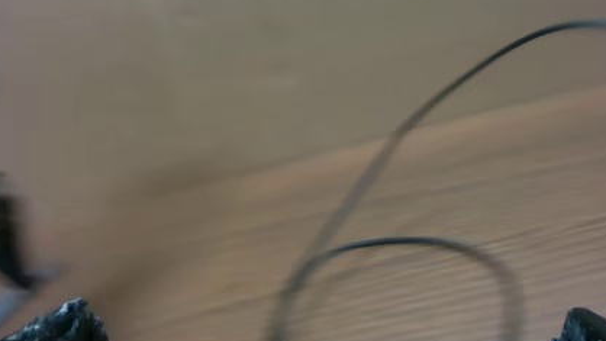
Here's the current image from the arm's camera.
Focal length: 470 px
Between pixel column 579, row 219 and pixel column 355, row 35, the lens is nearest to pixel column 579, row 219.
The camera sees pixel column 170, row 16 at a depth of 62.1 cm.
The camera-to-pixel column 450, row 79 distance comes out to 58.4 cm.
